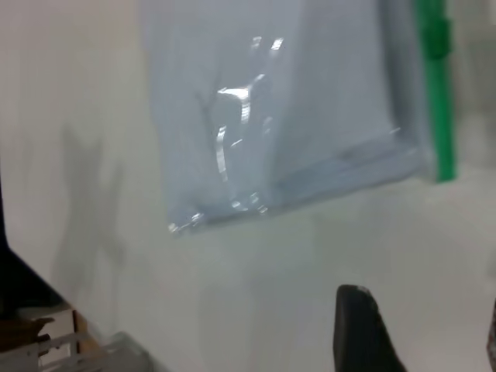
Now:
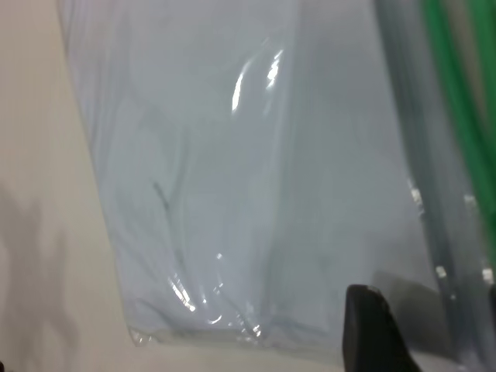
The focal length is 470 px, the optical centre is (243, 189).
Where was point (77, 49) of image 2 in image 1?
out of view
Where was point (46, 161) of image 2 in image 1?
[113, 99]
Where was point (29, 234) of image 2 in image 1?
[94, 166]
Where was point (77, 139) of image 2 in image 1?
[141, 75]
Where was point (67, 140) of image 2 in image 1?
[132, 77]
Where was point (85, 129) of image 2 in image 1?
[148, 65]
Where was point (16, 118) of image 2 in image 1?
[90, 66]
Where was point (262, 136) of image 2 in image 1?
[288, 44]
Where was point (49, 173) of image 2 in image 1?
[115, 108]
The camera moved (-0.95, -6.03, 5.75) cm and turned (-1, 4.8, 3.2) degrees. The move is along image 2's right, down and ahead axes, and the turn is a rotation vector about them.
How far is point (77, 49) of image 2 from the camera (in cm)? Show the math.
Same point in image 1: out of view, so can't triangulate
Estimated depth ≈ 29.1 cm
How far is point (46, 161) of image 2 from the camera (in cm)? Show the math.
Same point in image 1: (113, 99)
Lens distortion: small
Corrected for the turn = (113, 99) rotated by (1, -4.8, -3.2) degrees = (64, 97)
Shift in y = 97 − 161 = -64 px
Pixels from centre = 97 − 189 = -92 px
Depth = (focal length × move down − pixels from centre × move ahead) ÷ shift = (470 × (-6.03) − (-92) × 5.75) ÷ (-64) = (-2834.1 − (-529)) ÷ (-64) = -2305.1 ÷ (-64) = 36.0 cm
